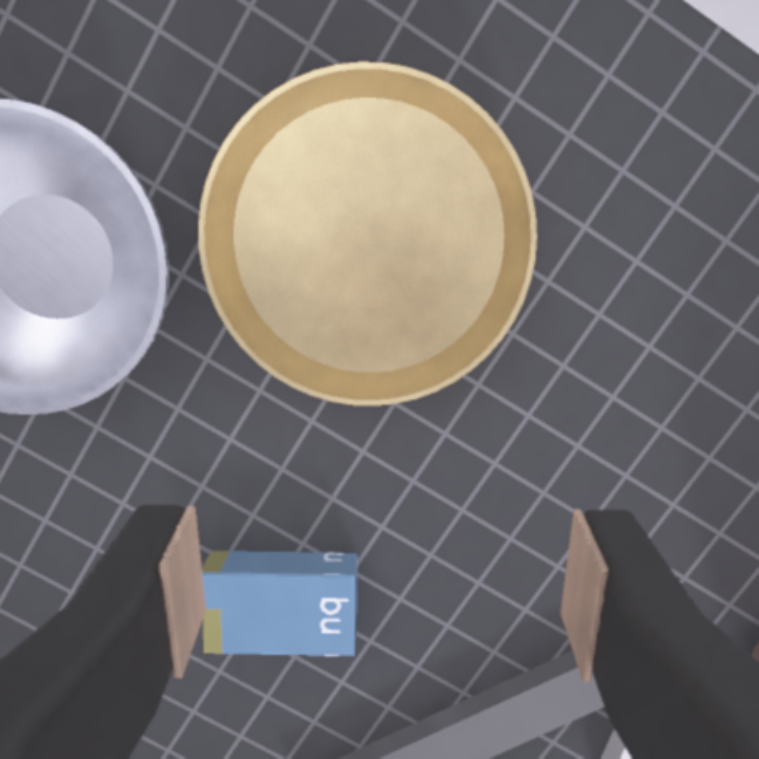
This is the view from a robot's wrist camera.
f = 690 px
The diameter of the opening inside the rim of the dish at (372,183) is 115 millimeters.
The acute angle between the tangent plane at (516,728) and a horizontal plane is 0°.
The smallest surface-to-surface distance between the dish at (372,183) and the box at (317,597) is 71 millimeters.
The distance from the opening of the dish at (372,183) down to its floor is 15 millimeters.
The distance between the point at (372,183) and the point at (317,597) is 162 millimeters.
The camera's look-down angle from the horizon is 76°.
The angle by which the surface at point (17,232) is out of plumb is 90°.
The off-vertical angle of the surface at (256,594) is 90°.
